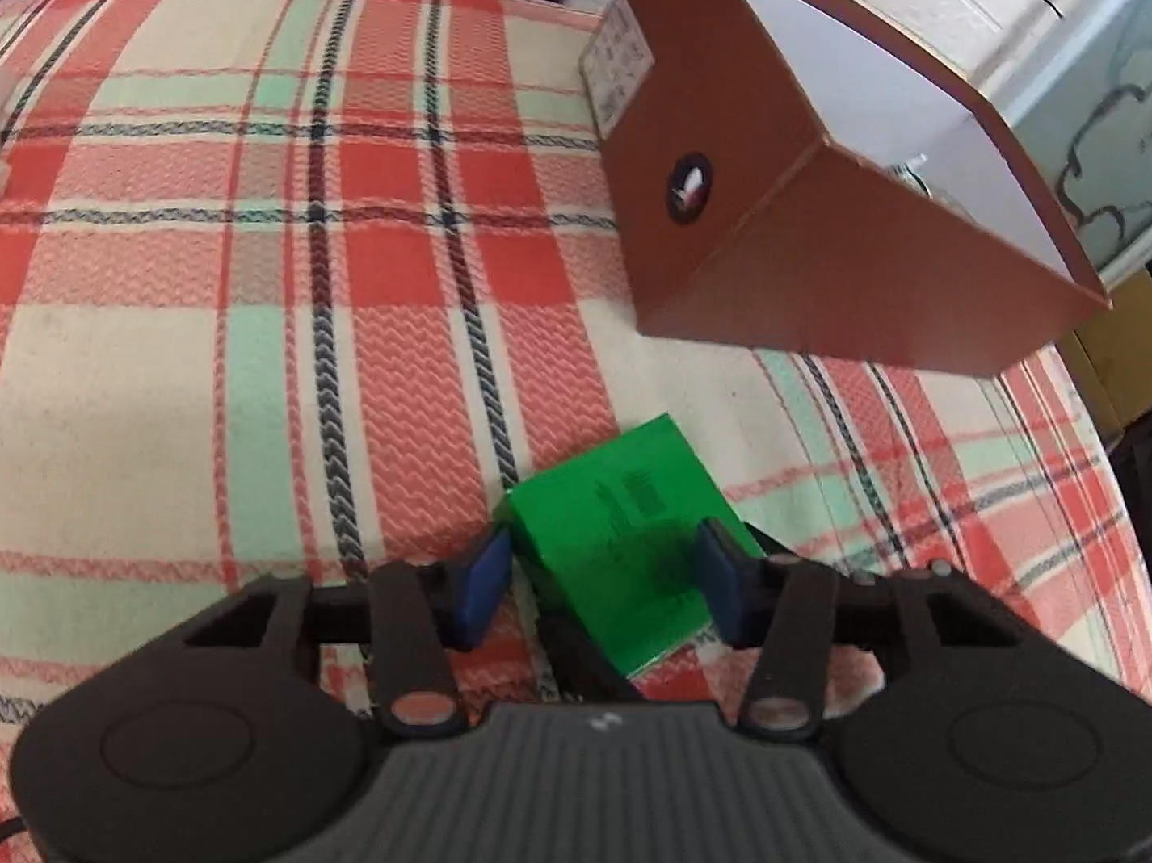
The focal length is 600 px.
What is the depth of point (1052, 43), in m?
0.458
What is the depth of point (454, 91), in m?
0.255
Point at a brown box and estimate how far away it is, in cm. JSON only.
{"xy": [758, 107], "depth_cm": 16.7}
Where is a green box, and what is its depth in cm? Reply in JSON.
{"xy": [605, 526], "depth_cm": 15.9}
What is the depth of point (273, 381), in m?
0.158
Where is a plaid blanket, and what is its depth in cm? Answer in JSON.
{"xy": [300, 278], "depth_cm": 17.7}
